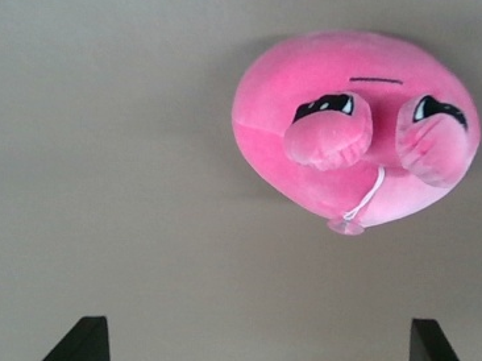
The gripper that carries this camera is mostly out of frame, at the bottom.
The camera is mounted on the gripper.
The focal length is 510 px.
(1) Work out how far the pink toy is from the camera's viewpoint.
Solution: 28.4 centimetres
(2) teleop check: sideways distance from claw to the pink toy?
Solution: 4.5 centimetres to the right
